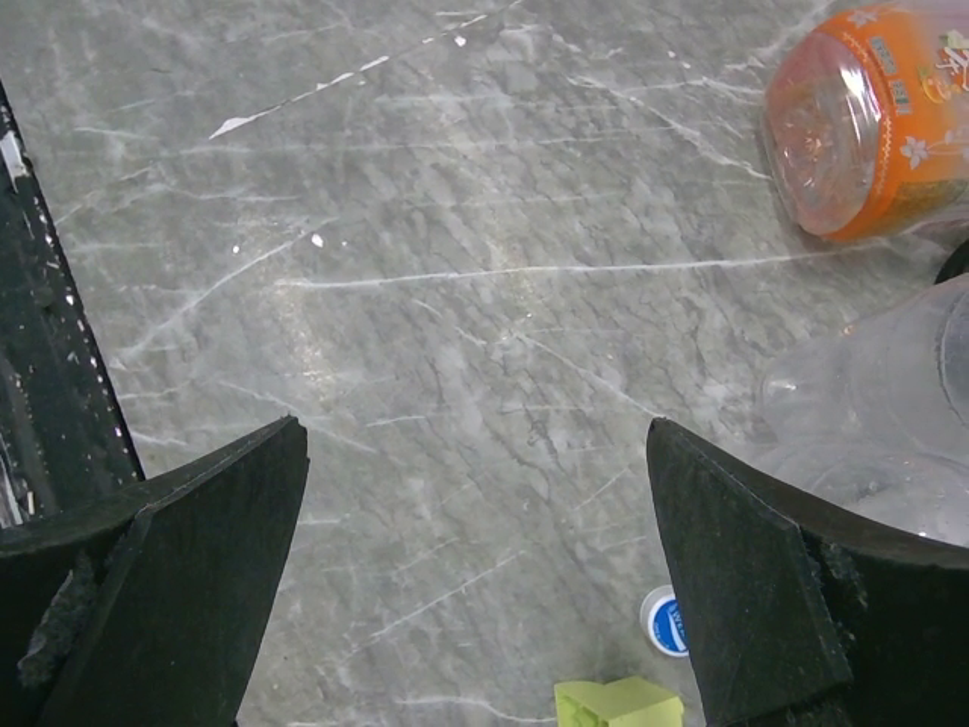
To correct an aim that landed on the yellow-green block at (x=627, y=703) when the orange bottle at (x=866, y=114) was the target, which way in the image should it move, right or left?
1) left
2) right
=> 2
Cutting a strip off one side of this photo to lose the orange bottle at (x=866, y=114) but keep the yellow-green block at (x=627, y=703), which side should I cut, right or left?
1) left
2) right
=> 2
